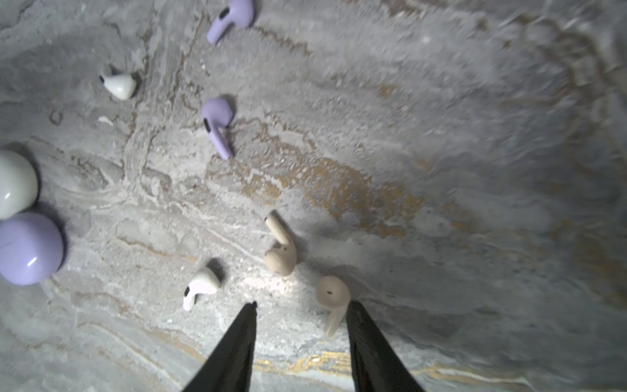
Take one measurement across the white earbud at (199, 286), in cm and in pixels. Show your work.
Physical size ≈ 2.3 cm
Opposite edges: (183, 299), (216, 274)
Size in pixels = √((216 − 183)² + (299 − 274)²) = 41 px
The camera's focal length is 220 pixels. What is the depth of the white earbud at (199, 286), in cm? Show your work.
Distance from the camera = focal length × physical size / size in pixels = 220 × 2.3 / 41 = 12.3 cm
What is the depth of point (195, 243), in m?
0.141
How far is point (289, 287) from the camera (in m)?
0.126
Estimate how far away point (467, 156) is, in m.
0.102
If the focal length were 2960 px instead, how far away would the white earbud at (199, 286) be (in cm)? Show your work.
Distance from the camera = focal length × physical size / size in pixels = 2960 × 2.3 / 41 = 166.0 cm
